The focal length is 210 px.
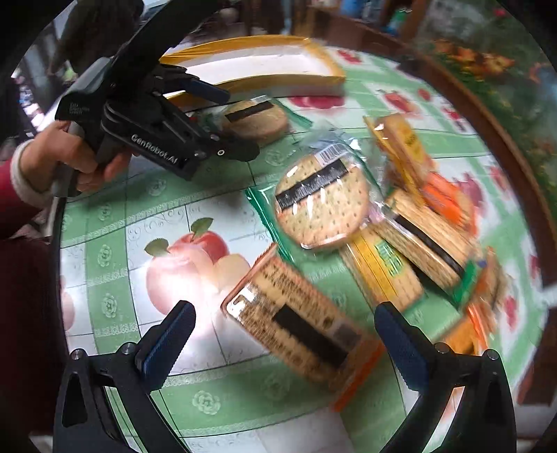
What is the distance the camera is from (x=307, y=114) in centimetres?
25.8

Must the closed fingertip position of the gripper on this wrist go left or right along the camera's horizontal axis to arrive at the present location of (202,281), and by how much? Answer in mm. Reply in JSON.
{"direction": "left", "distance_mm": 70}

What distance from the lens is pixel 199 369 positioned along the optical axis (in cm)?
14.2

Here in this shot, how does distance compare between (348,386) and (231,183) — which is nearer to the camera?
(348,386)

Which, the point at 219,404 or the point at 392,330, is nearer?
the point at 392,330

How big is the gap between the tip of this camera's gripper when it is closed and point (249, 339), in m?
0.06

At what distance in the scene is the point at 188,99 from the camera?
0.722ft

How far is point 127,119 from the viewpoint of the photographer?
0.09 m

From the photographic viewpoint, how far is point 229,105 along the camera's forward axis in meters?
0.23

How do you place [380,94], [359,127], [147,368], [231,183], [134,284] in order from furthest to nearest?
[380,94] → [359,127] → [231,183] → [134,284] → [147,368]

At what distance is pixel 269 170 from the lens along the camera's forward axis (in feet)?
0.71

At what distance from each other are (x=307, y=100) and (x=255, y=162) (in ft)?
0.51

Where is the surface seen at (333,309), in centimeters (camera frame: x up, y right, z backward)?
(-5.5, 3.9, -16.1)

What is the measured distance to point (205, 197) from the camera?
198 millimetres

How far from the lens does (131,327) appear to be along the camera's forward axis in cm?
14.4

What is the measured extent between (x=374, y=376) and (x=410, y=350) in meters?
0.12

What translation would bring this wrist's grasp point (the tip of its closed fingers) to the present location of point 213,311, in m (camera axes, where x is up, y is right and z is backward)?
(-0.021, -0.058, -0.032)

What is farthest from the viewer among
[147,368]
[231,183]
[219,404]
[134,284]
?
[231,183]

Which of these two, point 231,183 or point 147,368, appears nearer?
point 147,368

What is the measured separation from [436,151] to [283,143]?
0.27 m

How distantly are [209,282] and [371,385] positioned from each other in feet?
0.57

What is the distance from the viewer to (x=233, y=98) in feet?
0.79

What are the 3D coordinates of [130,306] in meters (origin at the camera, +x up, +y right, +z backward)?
(-0.060, -0.140, -0.151)

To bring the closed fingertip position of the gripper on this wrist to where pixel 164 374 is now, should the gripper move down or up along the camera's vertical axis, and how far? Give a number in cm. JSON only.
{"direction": "down", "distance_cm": 1.7}

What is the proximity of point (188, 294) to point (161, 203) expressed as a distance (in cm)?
9.8

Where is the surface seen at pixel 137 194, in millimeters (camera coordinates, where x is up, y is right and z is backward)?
(49, -160, -191)

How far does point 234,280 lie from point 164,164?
0.351 ft
